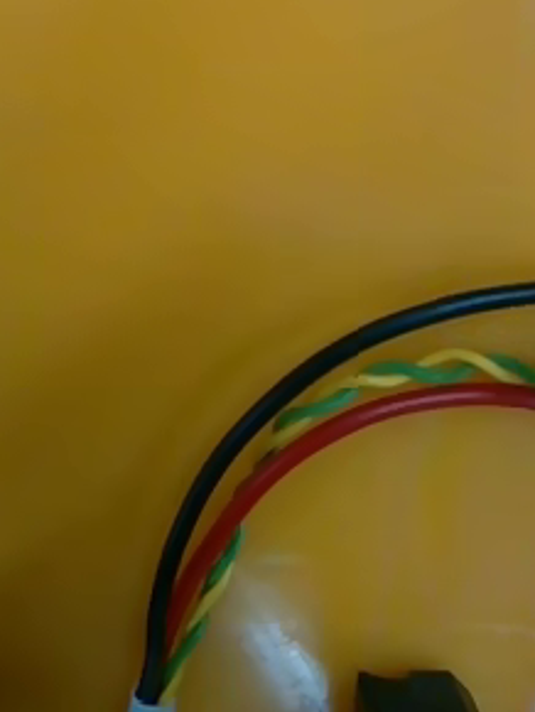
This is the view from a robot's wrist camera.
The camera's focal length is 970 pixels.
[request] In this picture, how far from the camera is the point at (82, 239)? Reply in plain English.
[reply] 8.5 centimeters or so.
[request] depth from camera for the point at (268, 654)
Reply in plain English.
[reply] It's 10.8 centimeters away.
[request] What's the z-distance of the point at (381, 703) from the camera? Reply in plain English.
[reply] 10.2 centimeters.
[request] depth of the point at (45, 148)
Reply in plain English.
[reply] Approximately 8.1 centimeters.
